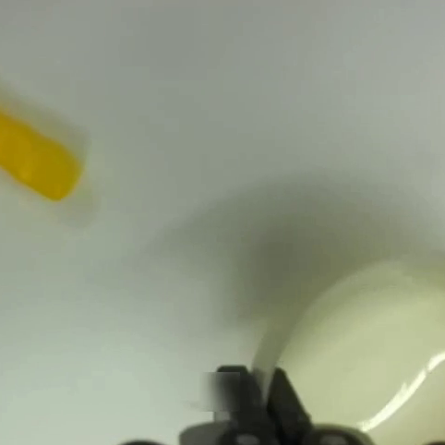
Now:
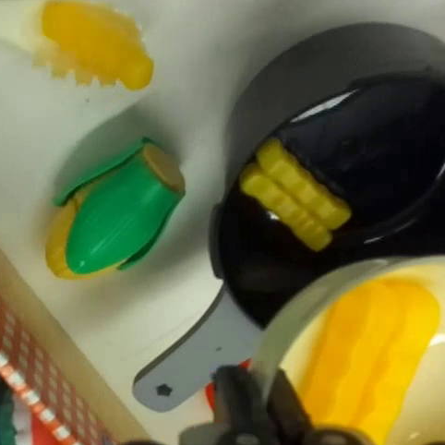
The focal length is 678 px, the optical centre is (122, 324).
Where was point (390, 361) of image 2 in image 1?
out of view
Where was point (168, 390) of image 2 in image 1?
out of view
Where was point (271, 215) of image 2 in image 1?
out of view
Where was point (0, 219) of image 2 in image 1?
out of view
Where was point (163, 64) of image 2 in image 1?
out of view
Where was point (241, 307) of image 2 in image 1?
out of view
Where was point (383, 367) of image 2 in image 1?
out of view
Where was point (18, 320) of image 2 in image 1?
out of view
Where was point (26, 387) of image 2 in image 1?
out of view
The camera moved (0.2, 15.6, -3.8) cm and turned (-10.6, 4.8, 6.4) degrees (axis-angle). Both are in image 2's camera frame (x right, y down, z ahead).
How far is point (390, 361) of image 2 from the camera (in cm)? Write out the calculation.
In image 1: out of view, so can't triangulate
Depth by eye ≈ 18.2 cm
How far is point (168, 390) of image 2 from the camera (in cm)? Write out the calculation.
In image 1: out of view, so can't triangulate
Depth by eye ≈ 31.5 cm
